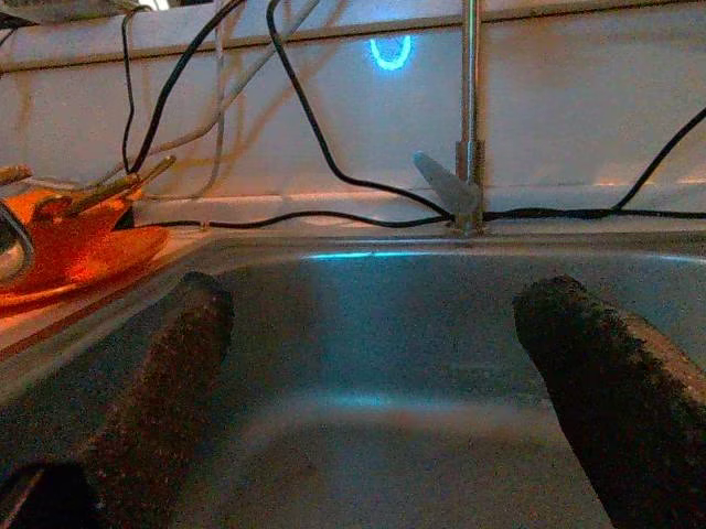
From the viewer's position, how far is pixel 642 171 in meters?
0.401

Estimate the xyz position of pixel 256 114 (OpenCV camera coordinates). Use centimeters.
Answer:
(-10.1, -15.2, 47.1)

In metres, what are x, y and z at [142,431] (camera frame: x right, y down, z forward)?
(-0.030, 0.025, 0.063)

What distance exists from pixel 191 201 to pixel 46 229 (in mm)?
213

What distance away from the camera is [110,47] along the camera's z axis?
467mm

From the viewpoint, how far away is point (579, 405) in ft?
0.265

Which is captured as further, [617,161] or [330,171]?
[330,171]

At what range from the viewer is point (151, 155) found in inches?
19.28

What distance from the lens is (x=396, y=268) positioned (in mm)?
381

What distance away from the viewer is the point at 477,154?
398 mm

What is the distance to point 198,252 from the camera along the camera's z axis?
421 millimetres

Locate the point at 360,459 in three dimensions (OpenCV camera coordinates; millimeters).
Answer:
(7, 173, 375)

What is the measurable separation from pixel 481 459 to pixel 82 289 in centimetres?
34.5

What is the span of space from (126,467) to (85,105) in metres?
0.560

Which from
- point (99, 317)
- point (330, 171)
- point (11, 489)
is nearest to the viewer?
point (11, 489)

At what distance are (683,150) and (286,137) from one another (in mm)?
376

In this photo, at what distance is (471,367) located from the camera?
387 millimetres

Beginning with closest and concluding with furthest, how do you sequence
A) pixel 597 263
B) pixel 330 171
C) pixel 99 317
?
pixel 99 317 → pixel 597 263 → pixel 330 171

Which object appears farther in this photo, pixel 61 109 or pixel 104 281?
pixel 61 109

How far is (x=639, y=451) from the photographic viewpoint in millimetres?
66

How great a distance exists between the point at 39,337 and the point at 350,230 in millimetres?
273

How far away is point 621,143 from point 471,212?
0.509ft

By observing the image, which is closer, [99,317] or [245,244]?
[99,317]
